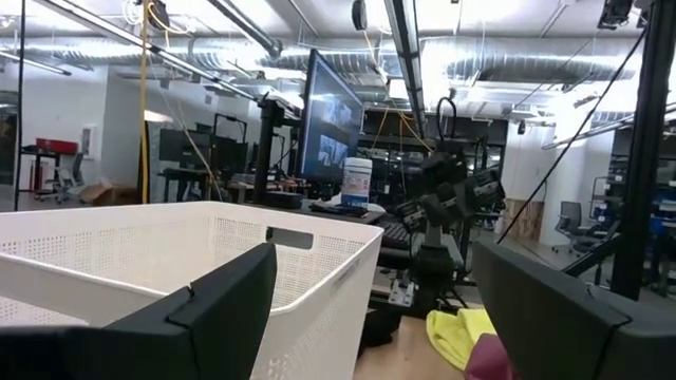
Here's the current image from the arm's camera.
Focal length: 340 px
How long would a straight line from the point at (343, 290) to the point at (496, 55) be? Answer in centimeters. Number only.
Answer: 471.8
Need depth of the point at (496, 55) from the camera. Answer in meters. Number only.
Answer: 4.196
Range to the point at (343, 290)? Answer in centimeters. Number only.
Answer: 27.8
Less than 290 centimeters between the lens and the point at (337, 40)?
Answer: nope
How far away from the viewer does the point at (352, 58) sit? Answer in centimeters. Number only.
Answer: 464.9
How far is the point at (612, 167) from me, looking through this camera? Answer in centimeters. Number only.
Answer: 529.3
